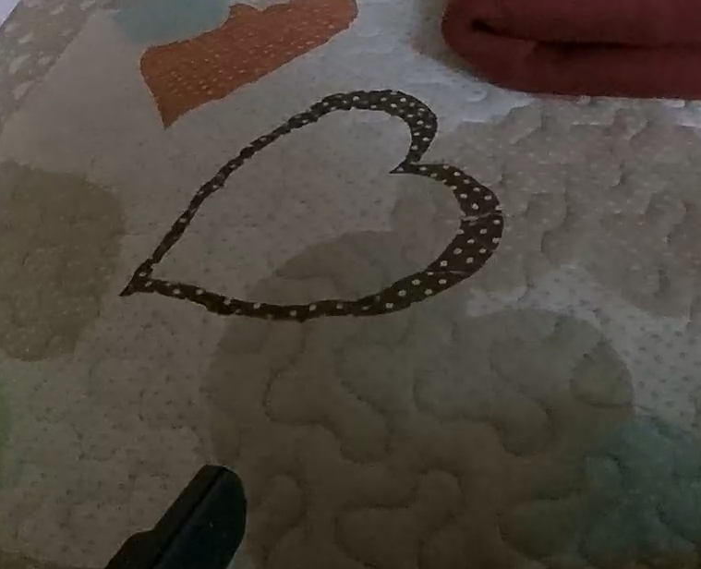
- Does the spot at 223,14 or the spot at 379,208 sit farther from the camera?
- The spot at 223,14.
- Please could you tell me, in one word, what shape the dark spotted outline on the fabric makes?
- Heart
- Please tell me the depth of the quilted bedspread at 395,404 as seen from the camera.
- 15.5cm.
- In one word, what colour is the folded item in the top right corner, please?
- Red
- Which sits closer to the camera, the spot at 148,64 or the spot at 374,252, in this frame?
- The spot at 374,252.
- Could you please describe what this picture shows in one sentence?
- The picture shows a quilted fabric cover printed with a dotted outline and patches of various colours, with a folded cloth-like item at the top right and a dark gripper tip at the bottom.
